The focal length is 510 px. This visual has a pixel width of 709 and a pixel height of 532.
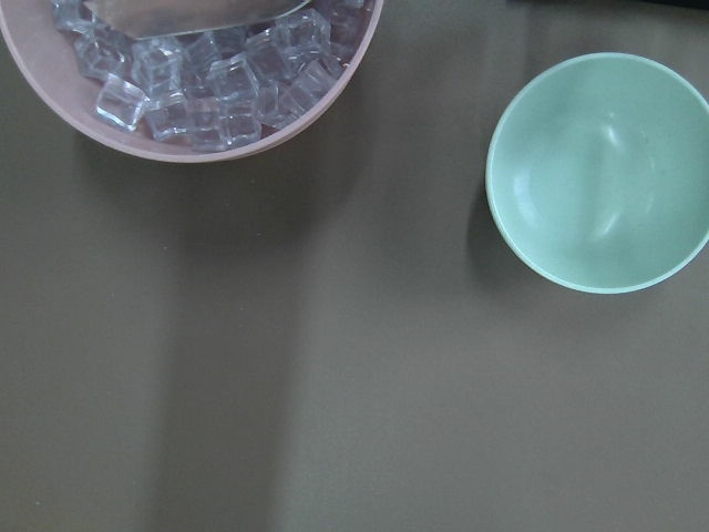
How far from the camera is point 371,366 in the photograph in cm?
35.5

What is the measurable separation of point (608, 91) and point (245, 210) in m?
0.244

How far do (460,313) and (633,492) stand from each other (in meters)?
0.172

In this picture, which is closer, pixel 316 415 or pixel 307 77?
pixel 307 77

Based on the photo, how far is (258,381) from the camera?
1.171 feet

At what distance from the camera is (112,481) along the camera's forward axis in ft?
1.183

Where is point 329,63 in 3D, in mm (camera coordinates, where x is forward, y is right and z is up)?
(287, -15, 112)

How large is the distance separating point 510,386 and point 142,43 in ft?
1.032

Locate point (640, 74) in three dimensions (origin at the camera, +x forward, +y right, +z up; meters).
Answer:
(0.298, 0.166, 0.111)

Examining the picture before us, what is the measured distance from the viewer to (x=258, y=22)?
281 mm

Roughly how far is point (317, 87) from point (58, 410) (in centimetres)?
28.6

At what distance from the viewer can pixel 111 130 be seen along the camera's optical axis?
281 mm

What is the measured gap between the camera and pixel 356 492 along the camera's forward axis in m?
0.357

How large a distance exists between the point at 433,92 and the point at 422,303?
0.144 meters

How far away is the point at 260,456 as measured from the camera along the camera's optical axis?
0.358m

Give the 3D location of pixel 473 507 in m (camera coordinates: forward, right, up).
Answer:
(0.355, 0.082, -0.168)

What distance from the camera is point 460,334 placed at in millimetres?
353

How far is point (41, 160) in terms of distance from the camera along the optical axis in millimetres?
357

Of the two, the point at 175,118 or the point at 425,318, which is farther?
the point at 425,318

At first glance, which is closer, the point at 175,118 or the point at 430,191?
the point at 175,118

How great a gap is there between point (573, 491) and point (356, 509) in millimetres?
151
